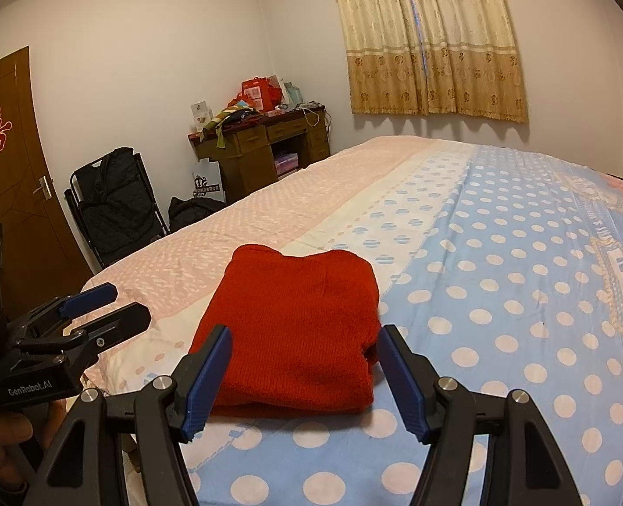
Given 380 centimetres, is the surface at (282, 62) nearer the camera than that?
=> yes
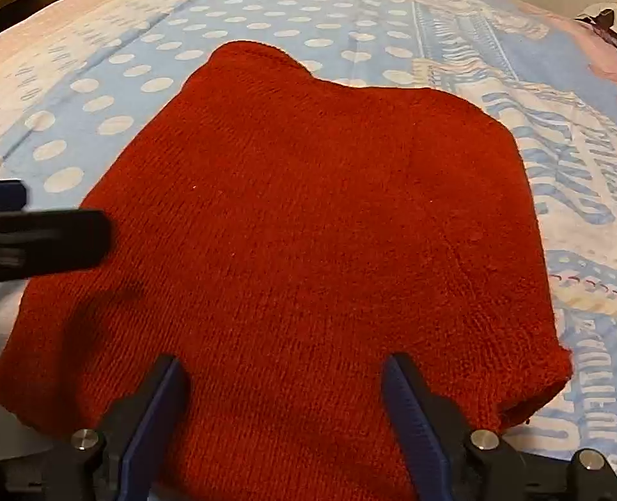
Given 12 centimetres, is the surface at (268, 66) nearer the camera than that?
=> no
